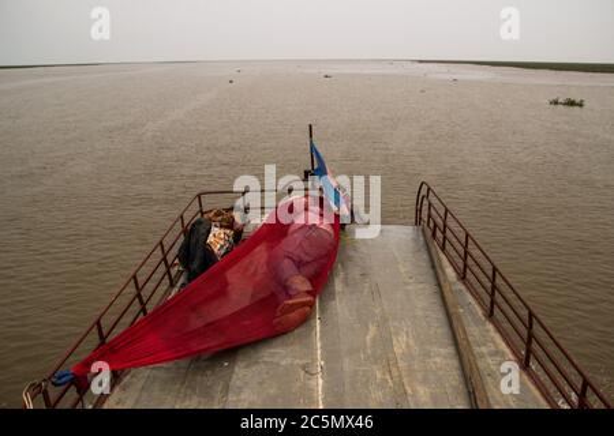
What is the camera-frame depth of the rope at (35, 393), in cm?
473.8
